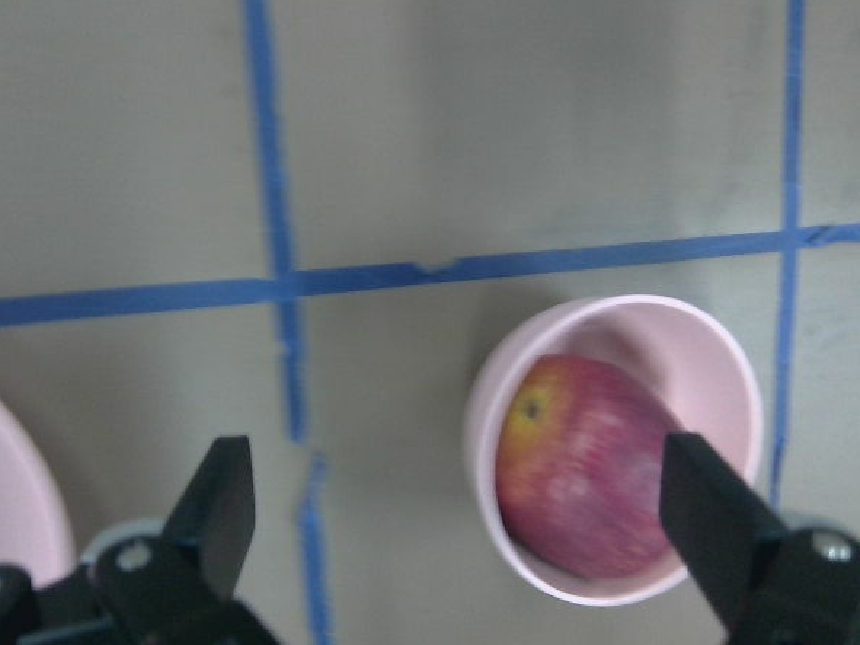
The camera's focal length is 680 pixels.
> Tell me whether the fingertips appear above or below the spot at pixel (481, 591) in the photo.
above
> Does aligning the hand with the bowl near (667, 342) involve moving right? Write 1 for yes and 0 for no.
1
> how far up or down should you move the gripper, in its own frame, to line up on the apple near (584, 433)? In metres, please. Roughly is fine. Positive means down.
0.03
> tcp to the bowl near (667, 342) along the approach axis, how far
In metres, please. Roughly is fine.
0.13
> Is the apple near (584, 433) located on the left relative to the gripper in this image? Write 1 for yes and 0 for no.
0
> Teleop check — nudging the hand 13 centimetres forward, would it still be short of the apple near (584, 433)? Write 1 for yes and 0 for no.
0
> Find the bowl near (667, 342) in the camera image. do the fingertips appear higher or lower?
lower
